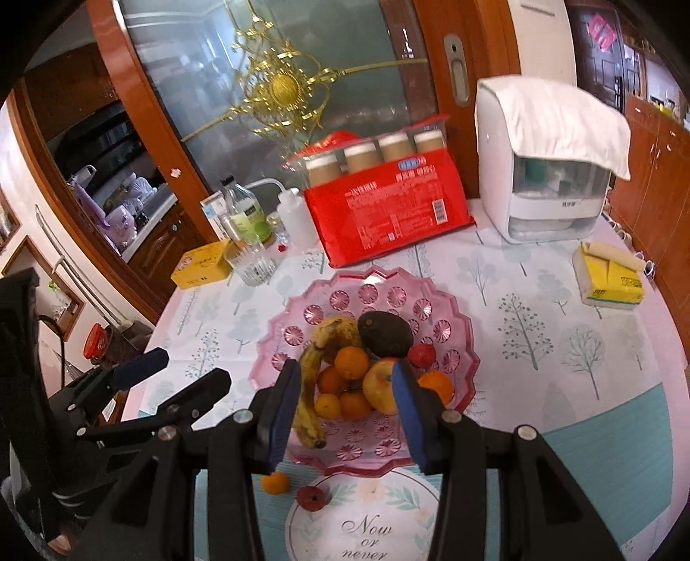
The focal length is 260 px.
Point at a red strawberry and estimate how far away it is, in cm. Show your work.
Position in the image: (422, 355)
Edge pixels: (407, 356), (436, 356)
Apparent span = 436 - 407 = 29 px
True span ≈ 3.4 cm
Depth = focal length × true span / apparent span = 260 × 3.4 / 29 = 30.5 cm
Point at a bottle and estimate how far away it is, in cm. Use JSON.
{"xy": [293, 211], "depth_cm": 50.3}
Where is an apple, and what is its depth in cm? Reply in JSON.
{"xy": [377, 386], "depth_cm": 27.4}
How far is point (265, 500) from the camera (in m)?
0.260
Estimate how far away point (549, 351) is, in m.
0.282
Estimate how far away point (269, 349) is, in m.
0.343
